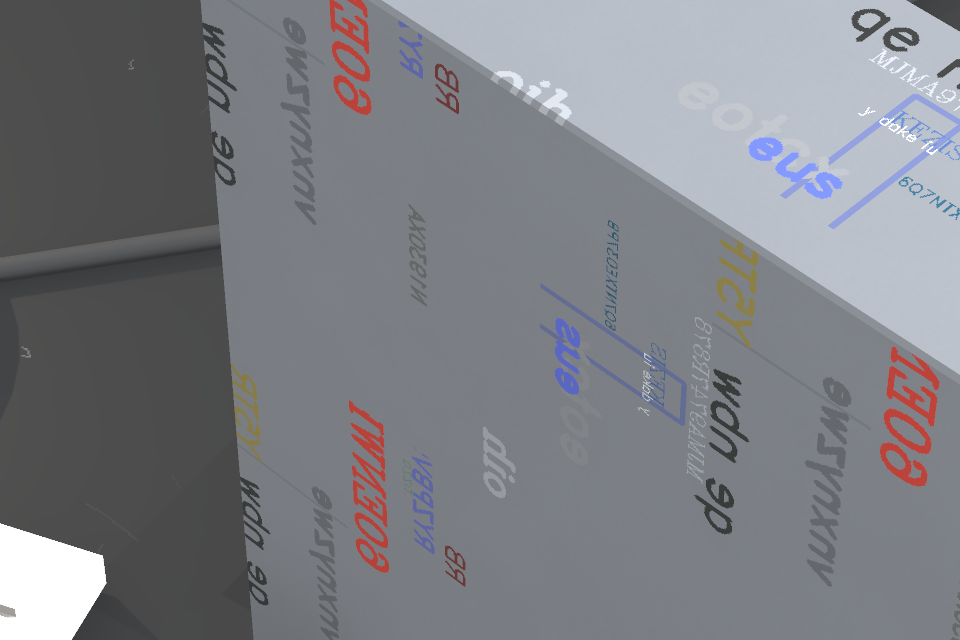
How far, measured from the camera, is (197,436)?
87.1 cm

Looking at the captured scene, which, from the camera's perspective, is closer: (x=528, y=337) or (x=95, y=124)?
(x=528, y=337)

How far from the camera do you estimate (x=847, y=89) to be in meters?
0.53

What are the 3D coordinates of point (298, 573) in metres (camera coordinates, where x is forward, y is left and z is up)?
(0.666, 0.034, -0.048)

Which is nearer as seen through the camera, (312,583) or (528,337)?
(528,337)

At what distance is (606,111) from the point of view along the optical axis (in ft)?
1.71

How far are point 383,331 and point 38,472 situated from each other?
288 mm

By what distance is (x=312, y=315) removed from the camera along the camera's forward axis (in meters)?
0.61

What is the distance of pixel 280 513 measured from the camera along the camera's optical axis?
0.66 meters

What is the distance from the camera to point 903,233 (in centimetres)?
50.3

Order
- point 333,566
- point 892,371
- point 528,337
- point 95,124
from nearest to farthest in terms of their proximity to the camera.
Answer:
point 892,371, point 528,337, point 333,566, point 95,124

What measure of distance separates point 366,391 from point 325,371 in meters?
0.01

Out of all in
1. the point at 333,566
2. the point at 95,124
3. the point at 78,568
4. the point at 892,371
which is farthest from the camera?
the point at 95,124

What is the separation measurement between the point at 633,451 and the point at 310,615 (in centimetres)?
13.5

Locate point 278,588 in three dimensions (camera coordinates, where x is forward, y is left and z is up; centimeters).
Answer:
(67.6, 3.9, -5.2)

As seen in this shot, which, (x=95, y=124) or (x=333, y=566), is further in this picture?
(x=95, y=124)

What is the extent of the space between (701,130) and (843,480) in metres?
0.06

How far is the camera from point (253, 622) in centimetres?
69.3

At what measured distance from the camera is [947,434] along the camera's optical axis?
1.615 ft

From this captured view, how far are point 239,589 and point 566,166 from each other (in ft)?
1.08

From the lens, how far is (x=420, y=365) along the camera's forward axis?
590 mm

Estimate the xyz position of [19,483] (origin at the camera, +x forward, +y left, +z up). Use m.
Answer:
(0.860, 0.112, -0.040)
